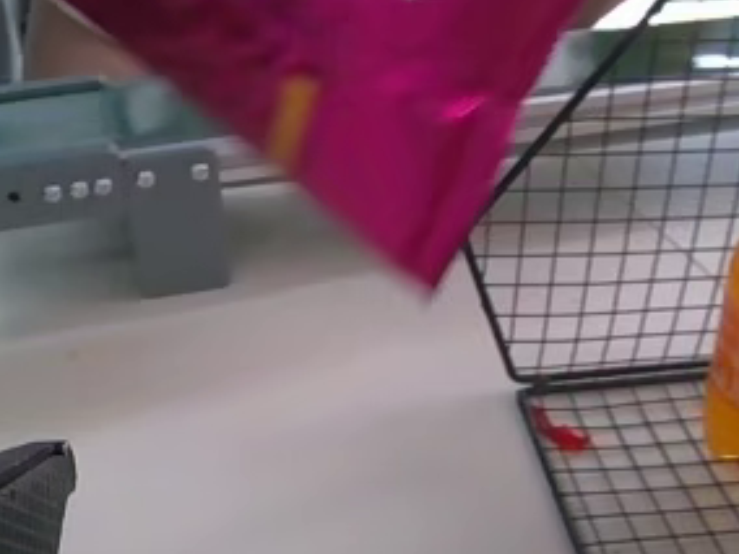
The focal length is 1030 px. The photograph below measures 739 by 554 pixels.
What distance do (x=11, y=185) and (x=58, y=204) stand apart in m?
0.021

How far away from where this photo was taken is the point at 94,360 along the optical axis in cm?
43.6

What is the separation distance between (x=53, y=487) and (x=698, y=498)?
298 millimetres

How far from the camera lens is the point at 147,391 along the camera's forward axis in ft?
1.355

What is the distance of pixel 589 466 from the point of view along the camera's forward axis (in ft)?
1.197

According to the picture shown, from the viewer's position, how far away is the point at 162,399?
409 mm

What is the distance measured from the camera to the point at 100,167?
0.449 metres

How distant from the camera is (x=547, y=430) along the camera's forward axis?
0.381 m

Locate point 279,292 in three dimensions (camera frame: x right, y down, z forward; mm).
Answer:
(-42, 8, 483)

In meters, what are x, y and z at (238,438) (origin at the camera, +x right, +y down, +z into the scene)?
(-0.050, 0.061, 0.384)

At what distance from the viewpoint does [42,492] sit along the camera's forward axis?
0.296 feet

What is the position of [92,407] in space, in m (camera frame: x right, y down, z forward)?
(-0.111, 0.052, 0.405)

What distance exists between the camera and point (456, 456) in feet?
1.217

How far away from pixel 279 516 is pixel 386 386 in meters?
0.086

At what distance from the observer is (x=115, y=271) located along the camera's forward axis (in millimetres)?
506
